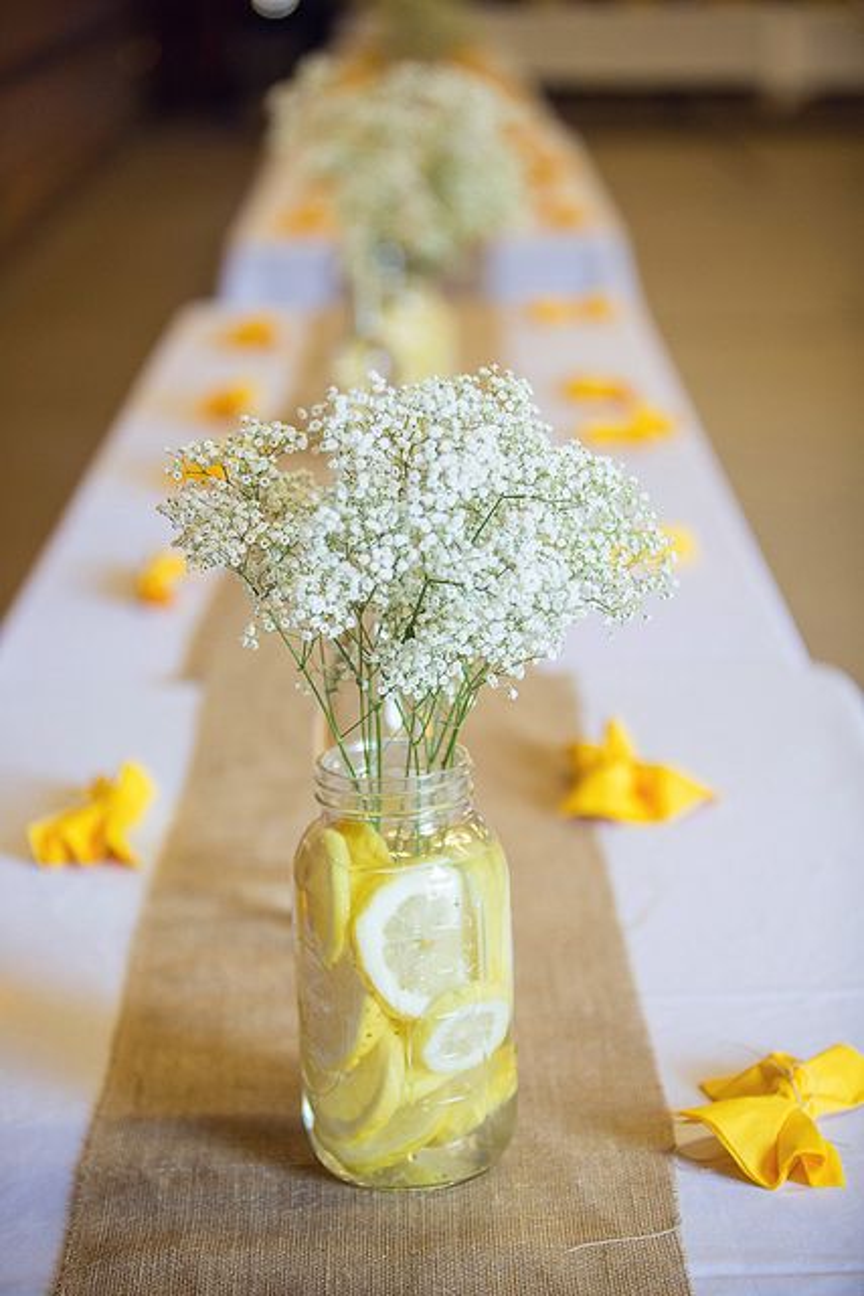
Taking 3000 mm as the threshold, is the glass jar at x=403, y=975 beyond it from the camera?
no
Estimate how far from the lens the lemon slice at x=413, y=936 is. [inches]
40.4 in
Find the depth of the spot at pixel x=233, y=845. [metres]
1.374 m
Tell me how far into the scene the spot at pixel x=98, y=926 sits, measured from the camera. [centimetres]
128.2 cm
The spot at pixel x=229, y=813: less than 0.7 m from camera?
no
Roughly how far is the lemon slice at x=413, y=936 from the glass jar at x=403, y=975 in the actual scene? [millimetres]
16 mm
